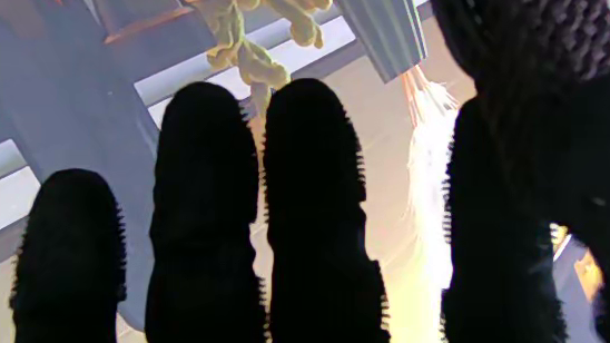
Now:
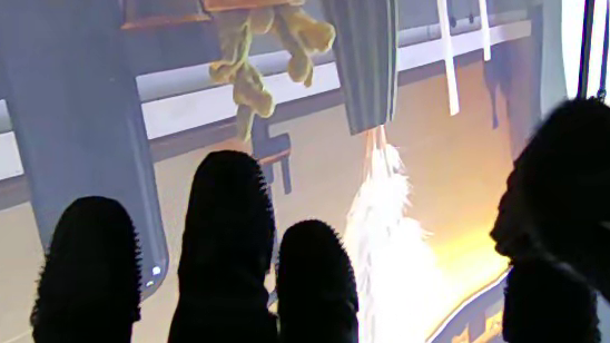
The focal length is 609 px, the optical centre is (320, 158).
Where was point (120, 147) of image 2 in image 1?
[137, 155]
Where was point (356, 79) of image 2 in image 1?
[372, 26]
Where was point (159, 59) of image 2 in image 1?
[153, 61]
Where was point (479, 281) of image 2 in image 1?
hidden
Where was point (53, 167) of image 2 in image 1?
hidden
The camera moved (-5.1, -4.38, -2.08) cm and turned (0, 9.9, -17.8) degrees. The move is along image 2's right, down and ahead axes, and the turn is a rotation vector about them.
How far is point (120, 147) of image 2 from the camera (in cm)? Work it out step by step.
Match in image 1: (137, 155)
Lens distortion: small
With the camera's turn undone = (137, 155) rotated by (0, -9.9, 17.8) degrees = (27, 78)
Shift in x = 27 - 120 = -93 px
Pixels from centre = 27 - 320 = -293 px
Depth = (focal length · move right - pixels from centre · move ahead) / shift = (609 · (-5.1) - (-293) · (-2.08)) / (-93) = (-3105.9 - 609.44) / (-93) = -3715.34 / (-93) = 39.9 cm
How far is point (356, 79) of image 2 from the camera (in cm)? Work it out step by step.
Match in image 1: (372, 26)
Lens distortion: small
With the camera's turn undone = (372, 26) rotated by (0, -9.9, 17.8) degrees = (306, 33)
Shift in x = 306 - 356 = -50 px
Pixels from centre = 306 - 320 = -14 px
Depth = (focal length · move right - pixels from centre · move ahead) / shift = (609 · (-5.1) - (-14) · (-2.08)) / (-50) = (-3105.9 - 29.12) / (-50) = -3135.02 / (-50) = 62.7 cm
